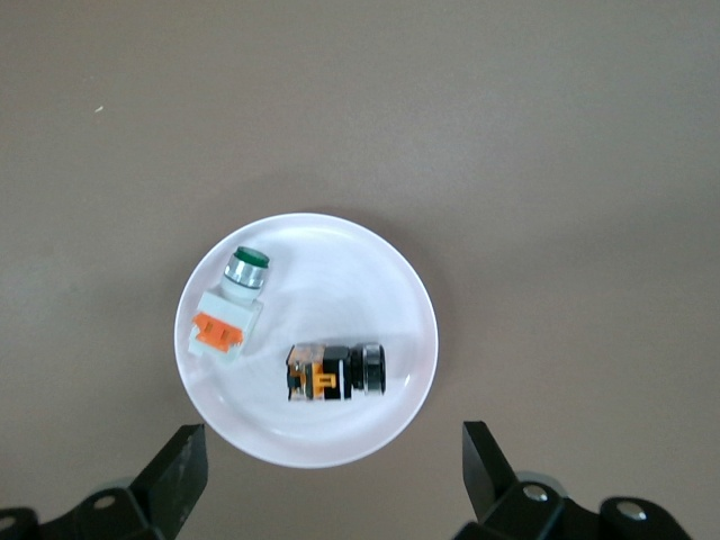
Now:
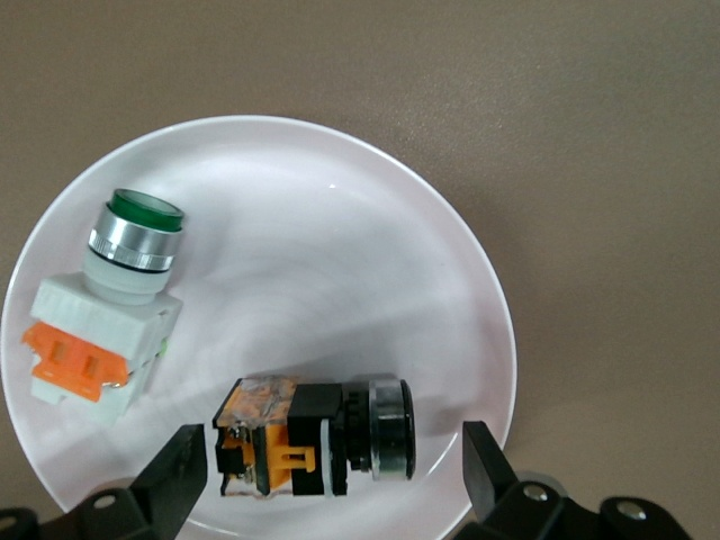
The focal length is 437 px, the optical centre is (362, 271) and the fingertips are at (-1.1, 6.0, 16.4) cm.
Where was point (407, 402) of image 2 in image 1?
[382, 355]
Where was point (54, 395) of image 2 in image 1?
[201, 351]
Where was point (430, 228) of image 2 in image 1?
[394, 267]
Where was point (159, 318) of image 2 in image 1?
[256, 312]
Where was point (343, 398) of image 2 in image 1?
[350, 352]
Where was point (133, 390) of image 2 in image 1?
[241, 349]
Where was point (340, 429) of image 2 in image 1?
[348, 366]
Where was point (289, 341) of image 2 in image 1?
[320, 324]
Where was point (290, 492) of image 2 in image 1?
[323, 398]
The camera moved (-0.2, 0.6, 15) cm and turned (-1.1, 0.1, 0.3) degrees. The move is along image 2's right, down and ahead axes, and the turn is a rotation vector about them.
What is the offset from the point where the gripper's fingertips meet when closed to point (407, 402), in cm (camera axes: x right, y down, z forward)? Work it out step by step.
Match in image 1: (382, 355)
Lens distortion: small
Without the rotation = (382, 355) rotated by (1.1, -0.1, -0.3) degrees = (382, 346)
Parallax in y = 346 - 402 = -56 px
Pixels from centre = 346 - 271 = 75 px
Depth = (focal length * move down - pixels from centre * move ahead) / parallax = (437 * 0.6 - 75 * 15) / (-56) = (262.2 - 1125) / (-56) = -862.8 / (-56) = 15.4 cm
Right of the camera = (x - centre x) * depth / focal length = (407 - 362) * 15.4 / 437 = 1.6 cm
Down from the camera = (y - centre y) * depth / focal length = (402 - 271) * 15.4 / 437 = 4.6 cm
From the fingertips = (right, down, depth) - fingertips = (1.6, 4.6, 15.4) - (-1.1, 6.0, 16.4) = (2.7, -1.4, -1.0) cm
Between the fingers? maybe
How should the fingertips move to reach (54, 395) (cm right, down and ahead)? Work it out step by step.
Match in image 1: (201, 351)
Lens distortion: small
Without the rotation = (201, 351) rotated by (1.1, -0.1, -0.3) degrees = (201, 343)
Parallax in x = 201 - 54 = 147 px
Pixels from centre = 201 - 362 = -161 px
Depth = (focal length * move right - pixels from centre * move ahead) / parallax = (437 * (-0.2) - (-161) * 15) / 147 = (-87.4 - (-2415)) / 147 = 2327.6 / 147 = 15.8 cm
Right of the camera ~ -11.3 cm
Down from the camera ~ 4.6 cm
From the fingertips = (right, down, depth) - fingertips = (-11.3, 4.6, 15.8) - (-1.1, 6.0, 16.4) = (-10.2, -1.4, -0.6) cm
Between the fingers? no
